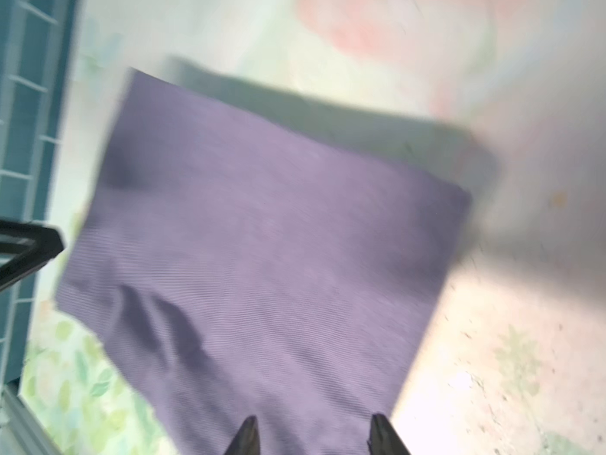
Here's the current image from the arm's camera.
my fingertips and the cloth located at (271, 261): how far apart?
[A] 13 cm
[B] 5 cm
[C] 8 cm
[A] 13 cm
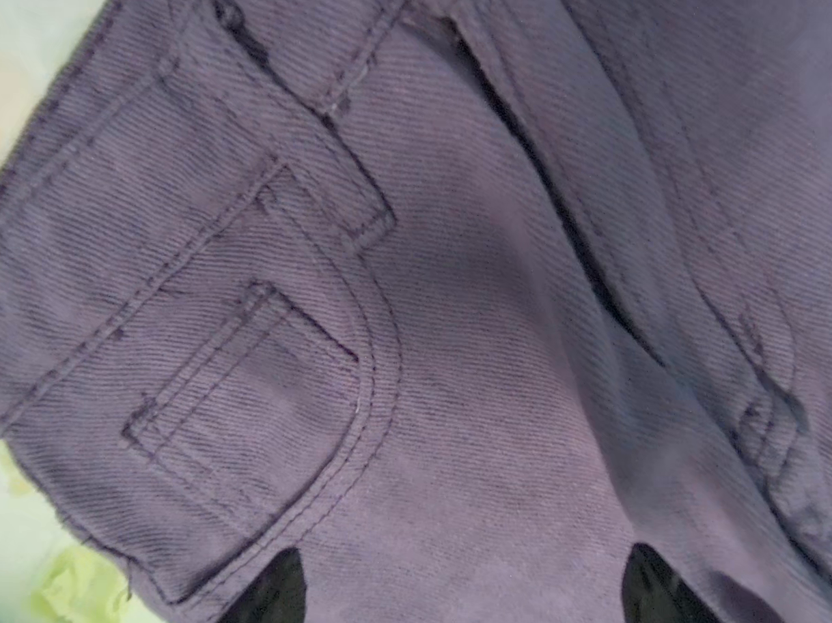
my fingertips and the waistband located at (57, 194): how far apart?
[A] 18 cm
[B] 12 cm
[B] 12 cm
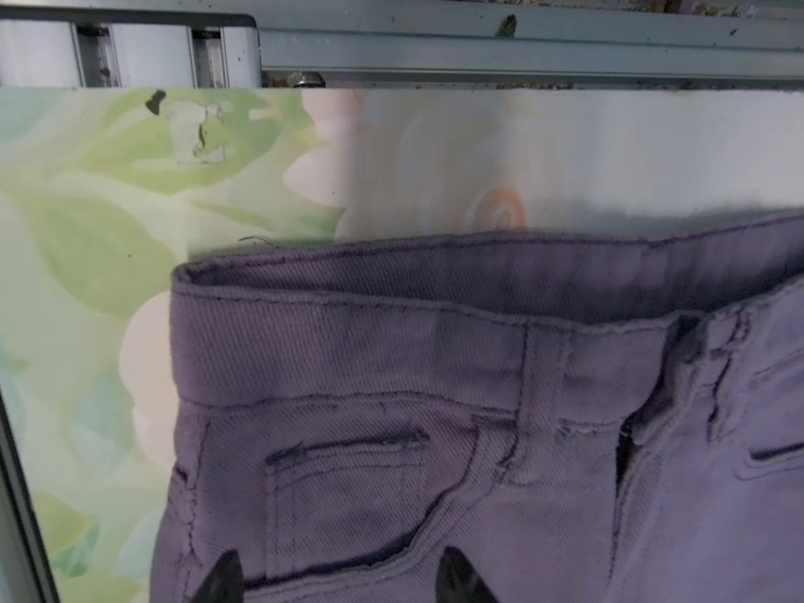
my fingertips and the waistband located at (468, 319): how far apart?
[A] 3 cm
[B] 4 cm
[C] 7 cm
[D] 5 cm
[C] 7 cm
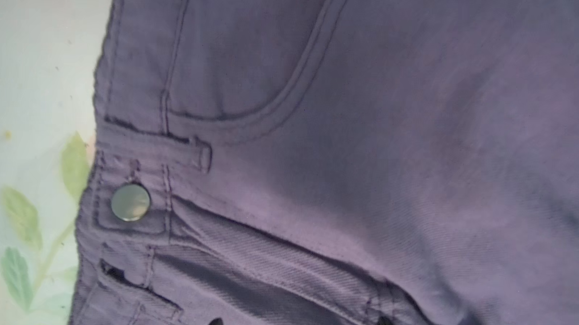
my fingertips and the metal button located at (130, 201): how far apart?
[A] 19 cm
[B] 11 cm
[B] 11 cm
